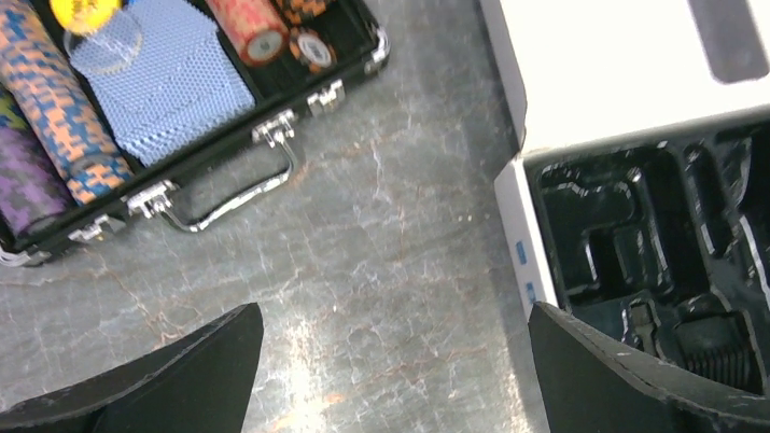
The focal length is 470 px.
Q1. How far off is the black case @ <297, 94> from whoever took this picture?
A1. 12.6 inches

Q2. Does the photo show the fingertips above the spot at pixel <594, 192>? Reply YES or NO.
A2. NO

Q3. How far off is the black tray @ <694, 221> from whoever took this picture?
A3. 12.3 inches

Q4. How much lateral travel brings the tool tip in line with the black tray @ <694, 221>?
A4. right: 7.9 inches

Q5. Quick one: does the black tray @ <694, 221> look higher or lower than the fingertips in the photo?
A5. higher

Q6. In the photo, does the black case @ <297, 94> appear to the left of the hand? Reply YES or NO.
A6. YES

